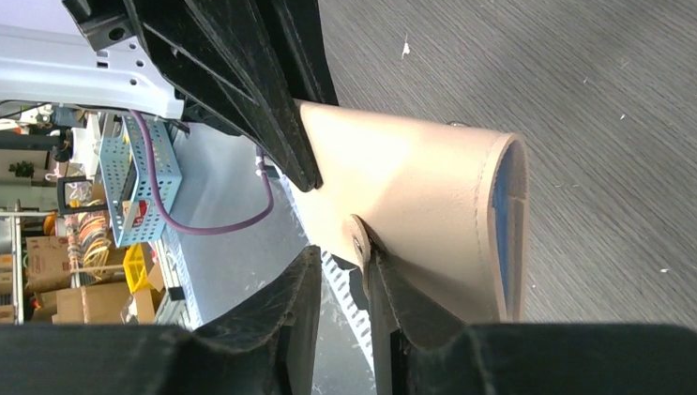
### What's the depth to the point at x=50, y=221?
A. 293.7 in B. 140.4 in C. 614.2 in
B.

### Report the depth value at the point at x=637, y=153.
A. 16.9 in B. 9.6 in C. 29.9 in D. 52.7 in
B.

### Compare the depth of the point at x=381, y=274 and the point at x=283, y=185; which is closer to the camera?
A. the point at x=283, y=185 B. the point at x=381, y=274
B.

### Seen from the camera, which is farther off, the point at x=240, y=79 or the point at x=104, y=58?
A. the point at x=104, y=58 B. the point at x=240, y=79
A.

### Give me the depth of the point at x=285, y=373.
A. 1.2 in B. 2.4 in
B.

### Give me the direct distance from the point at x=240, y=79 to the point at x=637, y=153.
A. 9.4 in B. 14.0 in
A.

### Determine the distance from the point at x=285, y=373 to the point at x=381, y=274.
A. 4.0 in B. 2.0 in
B.

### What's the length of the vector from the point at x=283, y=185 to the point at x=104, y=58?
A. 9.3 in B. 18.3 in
A.

